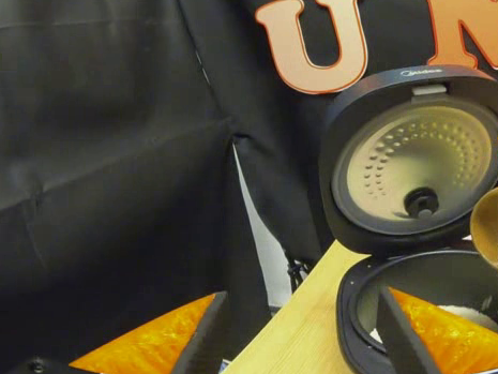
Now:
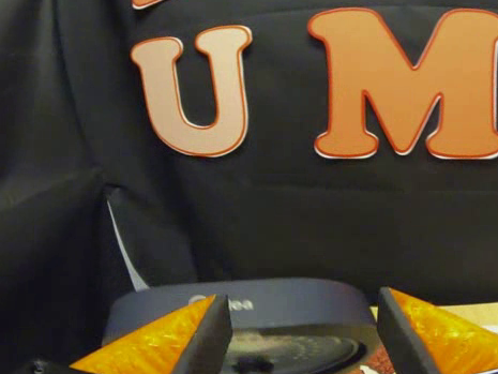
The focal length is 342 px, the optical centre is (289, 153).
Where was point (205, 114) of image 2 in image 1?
[328, 55]
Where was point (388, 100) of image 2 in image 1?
[479, 26]
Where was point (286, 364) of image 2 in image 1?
[450, 192]
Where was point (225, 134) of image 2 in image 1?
[348, 69]
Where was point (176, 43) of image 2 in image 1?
[297, 1]
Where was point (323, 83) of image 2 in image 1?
[427, 17]
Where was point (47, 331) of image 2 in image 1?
[174, 271]
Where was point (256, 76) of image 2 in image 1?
[371, 18]
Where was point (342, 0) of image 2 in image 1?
out of view
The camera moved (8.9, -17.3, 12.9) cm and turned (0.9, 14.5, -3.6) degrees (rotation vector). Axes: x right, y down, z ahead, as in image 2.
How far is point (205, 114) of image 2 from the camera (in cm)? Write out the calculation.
In image 1: (328, 55)
Lens distortion: too large to triangulate
Depth ≈ 73.1 cm
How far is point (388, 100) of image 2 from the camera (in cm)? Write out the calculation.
In image 1: (479, 26)
Lens distortion: too large to triangulate
Depth ≈ 58.9 cm
